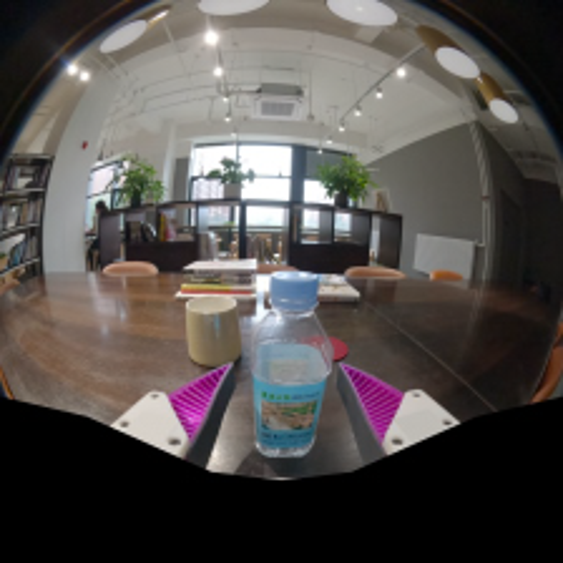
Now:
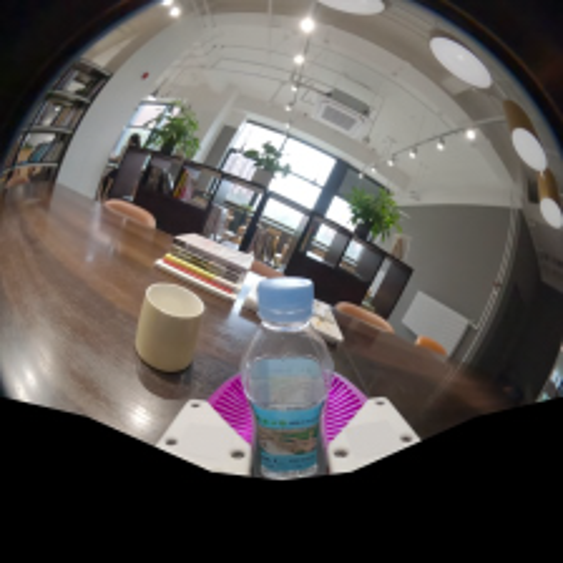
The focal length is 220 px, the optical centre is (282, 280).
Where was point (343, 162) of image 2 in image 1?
[298, 146]
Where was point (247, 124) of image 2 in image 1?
[196, 149]
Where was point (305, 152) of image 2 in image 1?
[260, 151]
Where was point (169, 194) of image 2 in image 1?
[156, 241]
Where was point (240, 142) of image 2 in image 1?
[196, 168]
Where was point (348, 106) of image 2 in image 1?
[280, 94]
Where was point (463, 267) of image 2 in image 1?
[448, 195]
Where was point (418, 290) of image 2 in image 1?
[416, 233]
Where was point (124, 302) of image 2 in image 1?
[165, 333]
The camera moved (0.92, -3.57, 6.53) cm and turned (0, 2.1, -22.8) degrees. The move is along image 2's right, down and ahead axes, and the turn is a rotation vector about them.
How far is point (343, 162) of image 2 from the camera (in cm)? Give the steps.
In image 1: (298, 146)
Lens distortion: too large to triangulate
Estimated depth: about 586.8 cm
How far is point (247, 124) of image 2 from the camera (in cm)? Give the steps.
In image 1: (196, 149)
Lens distortion: too large to triangulate
Estimated depth: about 547.0 cm
